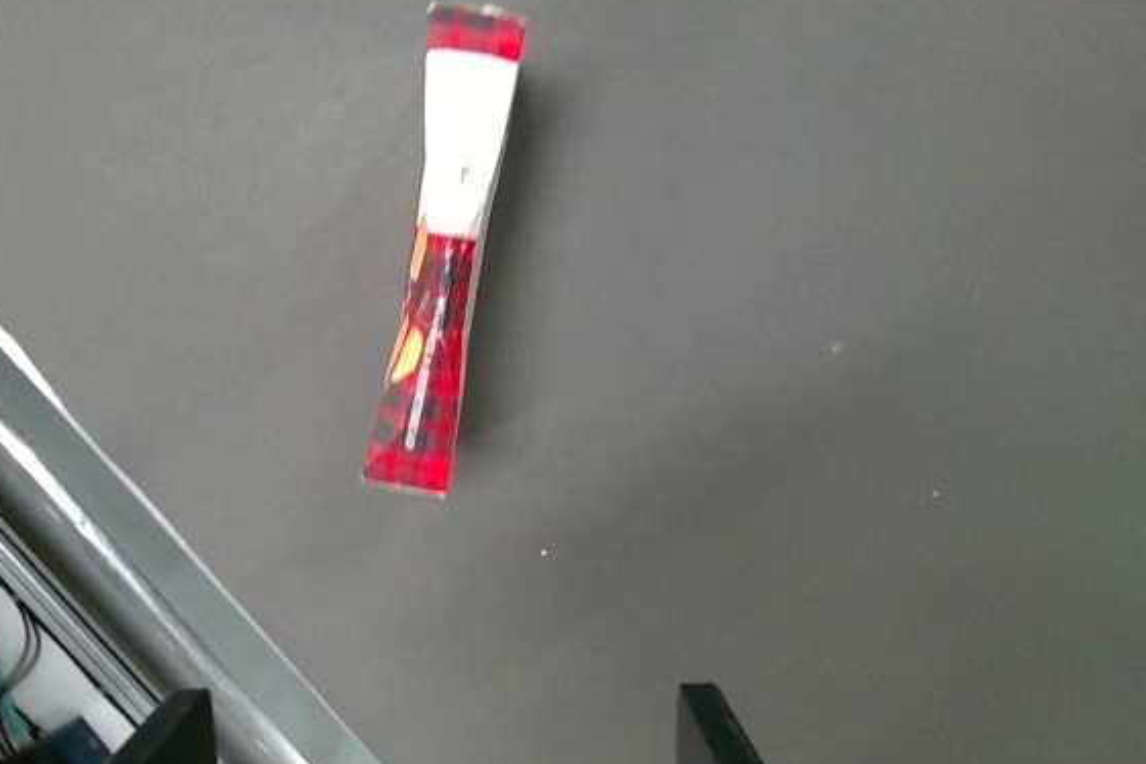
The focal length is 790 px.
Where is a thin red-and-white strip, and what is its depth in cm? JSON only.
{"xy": [442, 250], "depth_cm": 33.7}
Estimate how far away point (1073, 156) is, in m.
0.432
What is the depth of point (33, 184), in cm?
44.1
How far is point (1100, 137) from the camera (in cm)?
43.0
